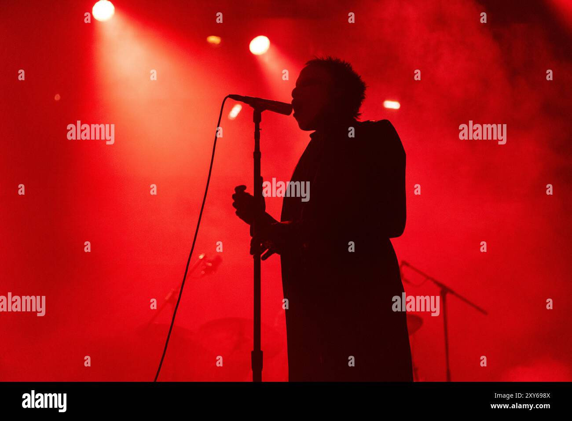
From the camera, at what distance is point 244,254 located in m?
4.03

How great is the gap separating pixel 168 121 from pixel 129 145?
39 centimetres

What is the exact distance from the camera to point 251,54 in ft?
13.2

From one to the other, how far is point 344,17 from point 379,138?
2.64 meters

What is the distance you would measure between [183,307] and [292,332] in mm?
2416

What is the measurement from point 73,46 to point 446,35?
3118 mm

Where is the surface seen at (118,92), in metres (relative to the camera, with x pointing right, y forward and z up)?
(-1.43, 3.92, 1.00)

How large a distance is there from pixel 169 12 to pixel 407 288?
3.07 meters

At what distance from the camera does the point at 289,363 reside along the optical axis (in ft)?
5.60

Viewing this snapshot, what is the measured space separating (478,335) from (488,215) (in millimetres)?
999

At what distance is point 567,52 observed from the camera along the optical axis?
3.83 m

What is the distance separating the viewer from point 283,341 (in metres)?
3.55

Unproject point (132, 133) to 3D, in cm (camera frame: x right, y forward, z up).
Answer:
(-132, 396, 66)

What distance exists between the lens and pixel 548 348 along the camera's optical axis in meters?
3.79

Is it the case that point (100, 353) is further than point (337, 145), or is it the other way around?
point (100, 353)

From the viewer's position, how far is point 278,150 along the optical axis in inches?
162

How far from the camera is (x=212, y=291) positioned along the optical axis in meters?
3.95

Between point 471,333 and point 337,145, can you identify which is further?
point 471,333

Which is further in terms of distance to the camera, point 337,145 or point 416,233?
point 416,233

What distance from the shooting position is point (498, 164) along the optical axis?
152 inches

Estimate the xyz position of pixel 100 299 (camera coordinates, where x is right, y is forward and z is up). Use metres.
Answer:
(-1.54, 3.81, -0.74)
